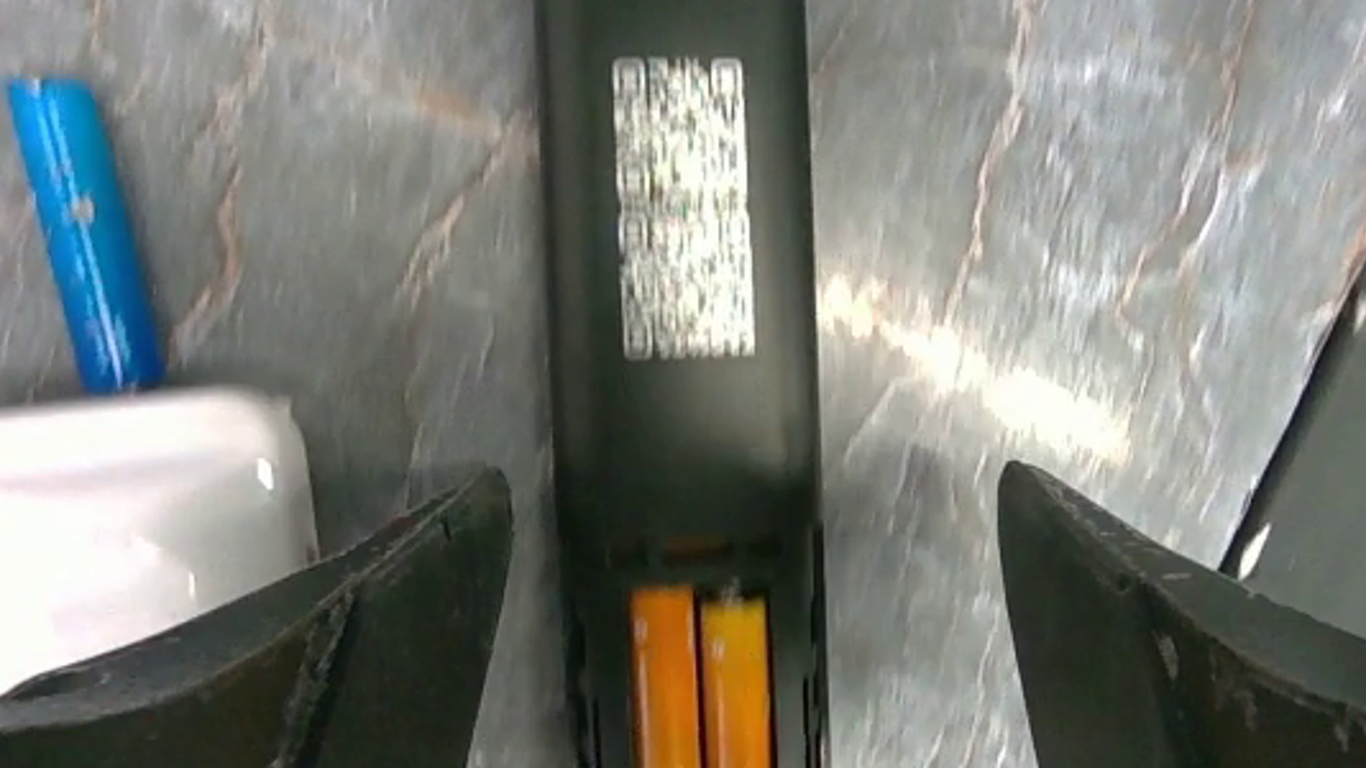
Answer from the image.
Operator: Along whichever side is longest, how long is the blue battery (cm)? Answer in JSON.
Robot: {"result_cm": 4.2}
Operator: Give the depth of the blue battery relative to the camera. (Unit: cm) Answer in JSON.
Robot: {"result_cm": 13.3}
